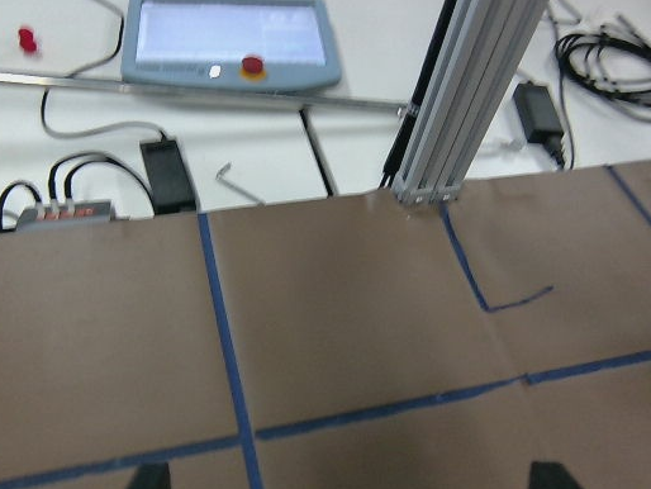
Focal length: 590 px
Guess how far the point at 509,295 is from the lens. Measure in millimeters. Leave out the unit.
573
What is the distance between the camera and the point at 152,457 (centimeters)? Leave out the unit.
43.7
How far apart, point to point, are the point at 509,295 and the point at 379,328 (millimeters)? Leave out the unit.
139
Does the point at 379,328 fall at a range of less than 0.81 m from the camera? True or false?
true
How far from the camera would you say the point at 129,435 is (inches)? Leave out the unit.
17.5
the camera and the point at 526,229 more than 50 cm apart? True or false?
true
